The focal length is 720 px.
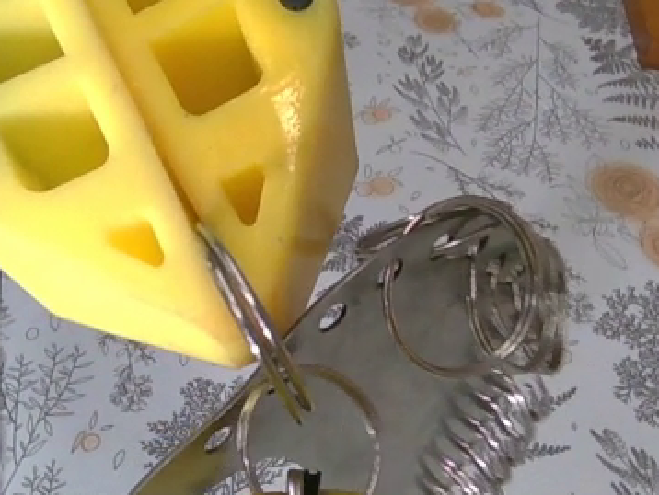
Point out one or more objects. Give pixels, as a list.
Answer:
- keyring [251,324]
- coil spring [479,442]
- small ring [372,433]

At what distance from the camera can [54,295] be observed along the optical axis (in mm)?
81

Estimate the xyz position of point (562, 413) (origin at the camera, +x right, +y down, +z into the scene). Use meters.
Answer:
(0.096, 0.068, 0.301)

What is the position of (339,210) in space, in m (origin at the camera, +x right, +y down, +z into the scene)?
(0.001, -0.005, 0.093)

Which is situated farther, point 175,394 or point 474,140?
point 474,140

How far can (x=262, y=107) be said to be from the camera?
0.078 meters

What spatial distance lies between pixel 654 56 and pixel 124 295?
0.452m

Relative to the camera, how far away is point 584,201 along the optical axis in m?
0.379

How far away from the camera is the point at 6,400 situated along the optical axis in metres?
0.293

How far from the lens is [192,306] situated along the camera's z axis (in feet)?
0.241

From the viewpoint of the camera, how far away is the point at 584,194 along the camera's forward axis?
0.383 m

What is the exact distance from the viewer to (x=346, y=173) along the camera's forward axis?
93mm

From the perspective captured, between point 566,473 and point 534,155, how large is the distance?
183mm

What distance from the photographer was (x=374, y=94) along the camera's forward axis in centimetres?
43.0

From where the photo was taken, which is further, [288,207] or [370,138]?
[370,138]

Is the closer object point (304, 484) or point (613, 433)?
point (304, 484)

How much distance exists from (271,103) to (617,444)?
0.264 m

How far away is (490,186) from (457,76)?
0.312 feet
